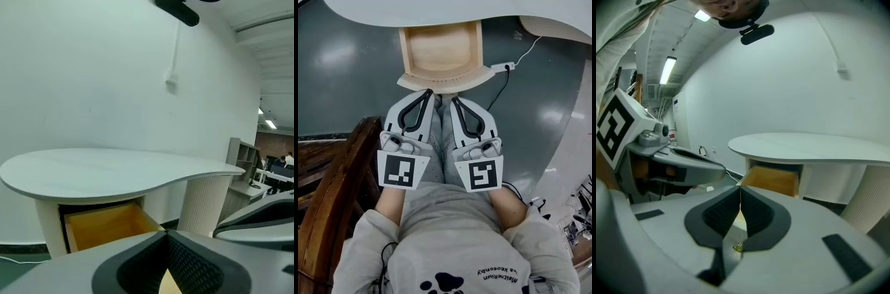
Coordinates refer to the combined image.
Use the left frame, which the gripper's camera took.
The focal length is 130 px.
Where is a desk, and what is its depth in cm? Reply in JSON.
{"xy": [110, 168], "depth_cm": 35.4}
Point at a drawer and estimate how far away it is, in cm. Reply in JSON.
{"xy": [106, 226], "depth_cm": 37.3}
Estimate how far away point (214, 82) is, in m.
1.151
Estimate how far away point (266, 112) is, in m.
3.796
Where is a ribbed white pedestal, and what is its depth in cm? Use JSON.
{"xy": [204, 198], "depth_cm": 79.8}
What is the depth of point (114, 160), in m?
0.468
